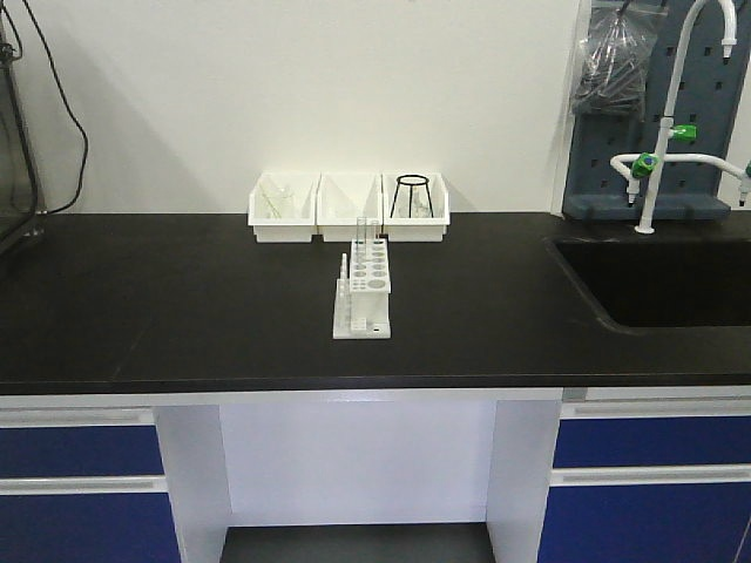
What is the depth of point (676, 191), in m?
1.52
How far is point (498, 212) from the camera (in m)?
1.56
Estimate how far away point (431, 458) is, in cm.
145.2
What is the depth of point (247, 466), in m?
1.45
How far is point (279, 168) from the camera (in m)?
1.51
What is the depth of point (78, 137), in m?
1.48
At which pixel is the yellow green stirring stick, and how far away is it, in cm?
(270, 203), 143.5 cm
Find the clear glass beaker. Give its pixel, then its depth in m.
(281, 197), 1.497 m
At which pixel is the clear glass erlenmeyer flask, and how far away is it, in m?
(411, 201), 1.460 m
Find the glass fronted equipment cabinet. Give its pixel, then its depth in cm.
(19, 201), 150.0 cm
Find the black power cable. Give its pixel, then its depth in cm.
(39, 31), 135.9 cm
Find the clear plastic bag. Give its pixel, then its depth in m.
(616, 45), 1.359 m
